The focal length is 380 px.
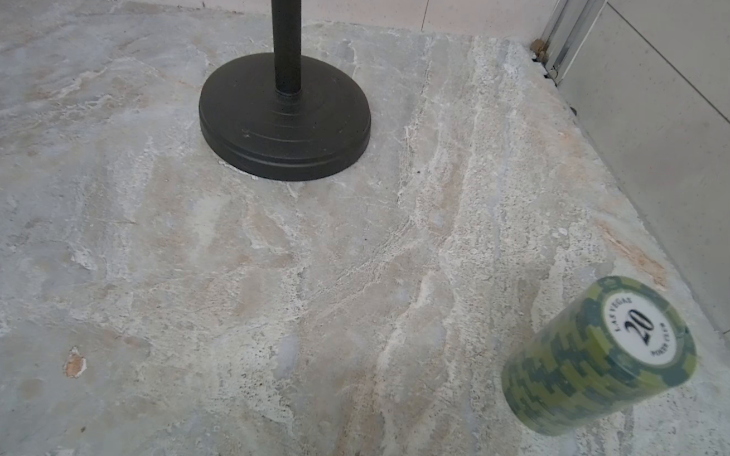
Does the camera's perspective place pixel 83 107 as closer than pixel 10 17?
Yes

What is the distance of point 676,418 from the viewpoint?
0.183m

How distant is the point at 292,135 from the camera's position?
0.246 m

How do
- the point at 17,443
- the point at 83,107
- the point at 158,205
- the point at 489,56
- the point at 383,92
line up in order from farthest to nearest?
the point at 489,56
the point at 383,92
the point at 83,107
the point at 158,205
the point at 17,443

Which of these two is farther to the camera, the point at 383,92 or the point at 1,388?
the point at 383,92

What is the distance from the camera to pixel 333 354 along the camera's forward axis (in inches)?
6.98

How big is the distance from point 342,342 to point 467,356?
6.4cm

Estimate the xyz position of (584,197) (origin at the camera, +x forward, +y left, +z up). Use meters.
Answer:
(0.280, -0.164, 0.020)

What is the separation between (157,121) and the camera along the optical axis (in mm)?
257

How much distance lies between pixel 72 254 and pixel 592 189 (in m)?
0.338

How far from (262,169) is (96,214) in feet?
0.299

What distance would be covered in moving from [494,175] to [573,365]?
167 millimetres

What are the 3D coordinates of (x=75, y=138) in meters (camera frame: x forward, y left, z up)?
(0.238, 0.176, 0.050)

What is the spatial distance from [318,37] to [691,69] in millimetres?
301

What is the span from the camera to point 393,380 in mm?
174

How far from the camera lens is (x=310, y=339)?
18.0 centimetres

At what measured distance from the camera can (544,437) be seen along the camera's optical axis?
0.549 feet

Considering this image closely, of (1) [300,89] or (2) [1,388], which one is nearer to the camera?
(2) [1,388]

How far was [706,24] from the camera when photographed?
0.908 ft

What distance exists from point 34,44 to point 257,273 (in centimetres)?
24.7

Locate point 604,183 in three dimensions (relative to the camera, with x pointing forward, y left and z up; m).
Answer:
(0.296, -0.190, 0.032)

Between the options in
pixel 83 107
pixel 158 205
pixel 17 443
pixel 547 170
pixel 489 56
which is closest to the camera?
pixel 17 443

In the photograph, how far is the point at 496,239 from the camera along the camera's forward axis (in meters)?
0.239
